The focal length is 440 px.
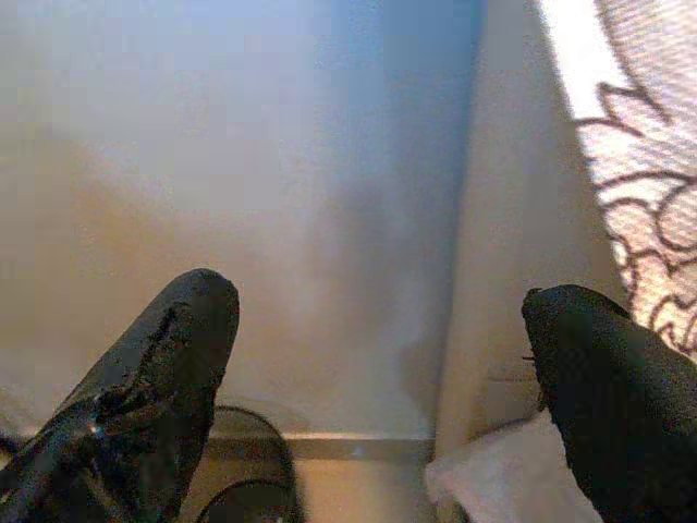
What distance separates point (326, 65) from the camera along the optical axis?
34.0 centimetres

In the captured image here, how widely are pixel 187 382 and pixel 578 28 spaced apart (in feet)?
0.414

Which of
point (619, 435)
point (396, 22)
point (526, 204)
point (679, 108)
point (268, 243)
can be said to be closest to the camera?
point (619, 435)

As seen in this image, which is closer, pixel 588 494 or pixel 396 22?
pixel 588 494

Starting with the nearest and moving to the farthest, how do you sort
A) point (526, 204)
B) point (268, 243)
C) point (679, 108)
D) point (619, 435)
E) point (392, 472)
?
point (619, 435)
point (679, 108)
point (526, 204)
point (268, 243)
point (392, 472)

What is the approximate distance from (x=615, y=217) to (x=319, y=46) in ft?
0.893

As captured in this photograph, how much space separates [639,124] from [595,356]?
7.6 centimetres

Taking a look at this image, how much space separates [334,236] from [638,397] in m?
0.401

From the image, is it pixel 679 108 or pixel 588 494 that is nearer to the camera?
pixel 588 494

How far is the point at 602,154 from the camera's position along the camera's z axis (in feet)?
0.395

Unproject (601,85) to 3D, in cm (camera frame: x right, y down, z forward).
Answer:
(6.8, -4.6, 11.8)

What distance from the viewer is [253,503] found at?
764 mm

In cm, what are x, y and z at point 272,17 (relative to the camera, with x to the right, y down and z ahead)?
(-5.5, -17.3, 31.8)

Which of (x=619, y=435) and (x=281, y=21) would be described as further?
(x=281, y=21)

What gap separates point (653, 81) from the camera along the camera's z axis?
0.115m

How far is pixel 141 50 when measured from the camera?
33.9 cm

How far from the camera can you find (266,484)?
0.778 metres

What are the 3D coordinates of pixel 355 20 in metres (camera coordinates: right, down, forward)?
(0.005, -0.170, 0.315)

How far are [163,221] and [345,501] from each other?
0.611 meters

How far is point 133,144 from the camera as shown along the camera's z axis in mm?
398

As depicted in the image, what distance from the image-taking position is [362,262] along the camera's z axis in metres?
0.481

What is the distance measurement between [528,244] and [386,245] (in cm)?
20.7

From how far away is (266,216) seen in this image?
0.447 meters
